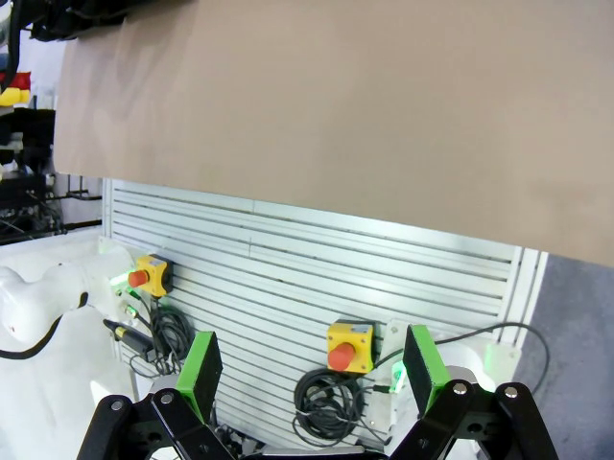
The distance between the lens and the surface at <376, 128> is 41cm.
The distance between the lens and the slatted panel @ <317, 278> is 63cm.
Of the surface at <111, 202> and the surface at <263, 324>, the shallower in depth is the surface at <263, 324>.
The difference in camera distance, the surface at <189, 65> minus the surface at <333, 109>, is 9cm.
